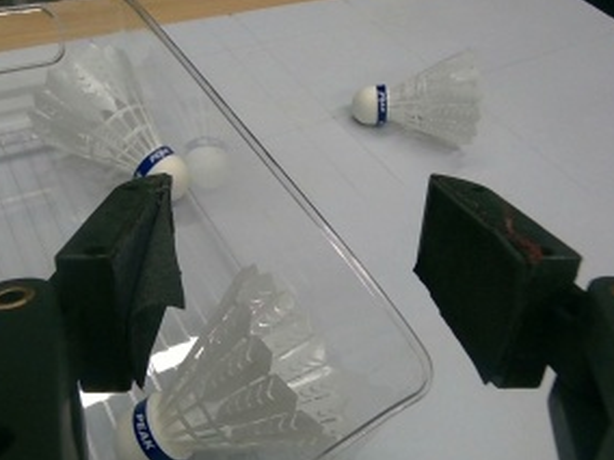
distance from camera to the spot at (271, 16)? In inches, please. 16in
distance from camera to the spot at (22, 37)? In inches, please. 13in
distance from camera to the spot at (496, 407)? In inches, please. 9in
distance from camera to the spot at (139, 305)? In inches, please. 3in
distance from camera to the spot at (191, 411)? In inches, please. 6in
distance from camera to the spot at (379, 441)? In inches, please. 8in
